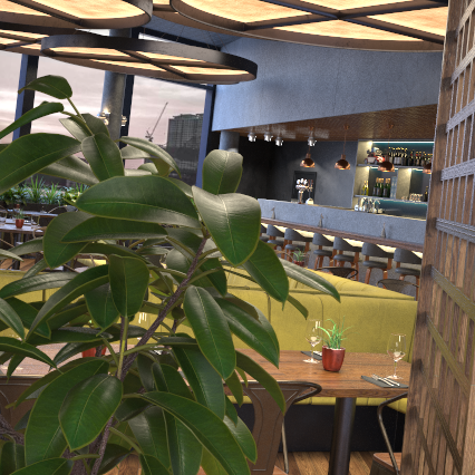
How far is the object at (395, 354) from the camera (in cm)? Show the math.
Opposite edges: (399, 334), (393, 379)
Physical size ≈ 21.6 cm
Size in the image = sqrt((399 - 393)^2 + (379 - 334)^2) = 45 px
Focal length ≈ 990 px
Depth = focal length * physical size / size in the image = 990 * 21.6 / 45 = 475.2 cm
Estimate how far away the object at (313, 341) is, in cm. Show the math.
Opposite edges: (316, 319), (312, 363)
Physical size ≈ 21.9 cm
Size in the image = sqrt((316 - 312)^2 + (363 - 319)^2) = 44 px
Depth = focal length * physical size / size in the image = 990 * 21.9 / 44 = 492.8 cm
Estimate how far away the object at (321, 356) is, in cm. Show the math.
Opposite edges: (300, 353), (344, 357)
Physical size ≈ 22.7 cm
Size in the image = sqrt((344 - 300)^2 + (357 - 353)^2) = 44 px
Depth = focal length * physical size / size in the image = 990 * 22.7 / 44 = 510.8 cm
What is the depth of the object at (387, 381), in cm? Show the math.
Opposite edges: (362, 380), (407, 384)
Physical size ≈ 20.7 cm
Size in the image = sqrt((407 - 362)^2 + (384 - 380)^2) = 45 px
Depth = focal length * physical size / size in the image = 990 * 20.7 / 45 = 455.4 cm
